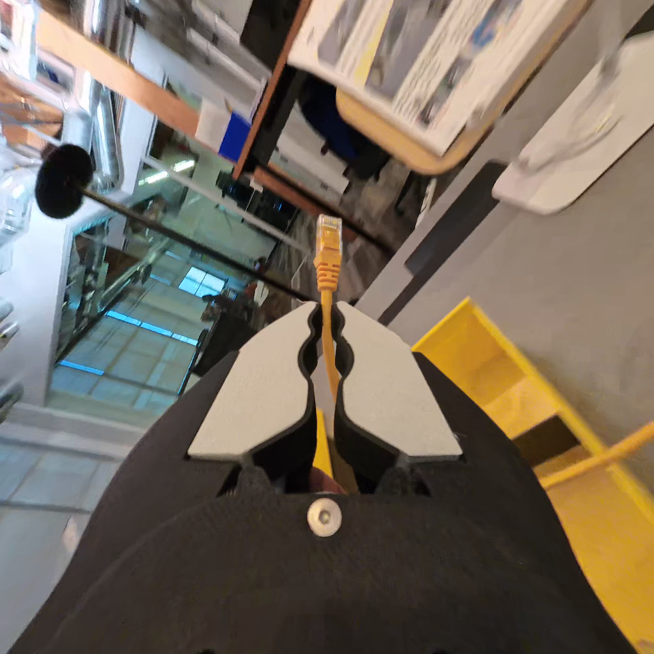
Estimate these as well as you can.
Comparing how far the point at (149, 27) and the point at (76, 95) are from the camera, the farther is the point at (149, 27).
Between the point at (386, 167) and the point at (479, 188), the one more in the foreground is the point at (479, 188).
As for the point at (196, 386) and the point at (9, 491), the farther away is the point at (9, 491).
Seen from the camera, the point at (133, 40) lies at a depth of 2.8 m.
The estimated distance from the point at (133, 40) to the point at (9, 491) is 5.3 m.
